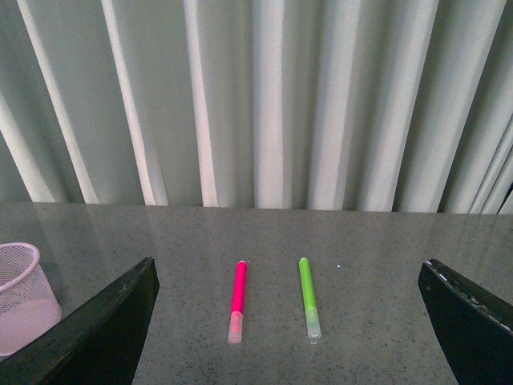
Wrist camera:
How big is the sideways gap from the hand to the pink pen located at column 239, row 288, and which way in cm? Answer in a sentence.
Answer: Relative to the jaws, the side-to-side position of the pink pen located at column 239, row 288 is 3.3cm to the left.
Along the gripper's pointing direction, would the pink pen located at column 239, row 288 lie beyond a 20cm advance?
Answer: yes
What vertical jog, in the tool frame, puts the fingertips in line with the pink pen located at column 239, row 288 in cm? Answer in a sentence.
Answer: Aligning the fingers with the pink pen located at column 239, row 288, as seen in the wrist camera, takes a vertical move of 26.3cm down.
